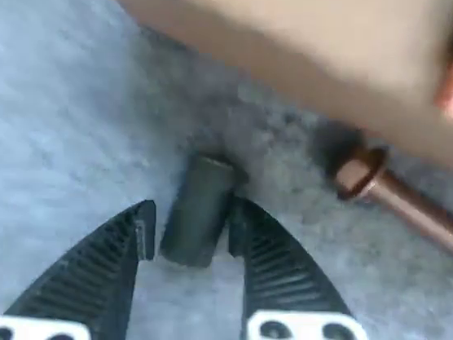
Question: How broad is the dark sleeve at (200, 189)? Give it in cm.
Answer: approx. 1.9 centimeters

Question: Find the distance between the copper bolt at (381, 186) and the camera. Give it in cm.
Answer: approx. 11.8 centimeters

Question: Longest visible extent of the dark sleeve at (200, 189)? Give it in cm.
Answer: approx. 3.8 centimeters

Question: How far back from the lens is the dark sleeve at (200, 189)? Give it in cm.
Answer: approx. 12.5 centimeters

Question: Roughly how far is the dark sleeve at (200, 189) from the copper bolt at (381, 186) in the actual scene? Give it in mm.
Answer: approx. 58 millimeters

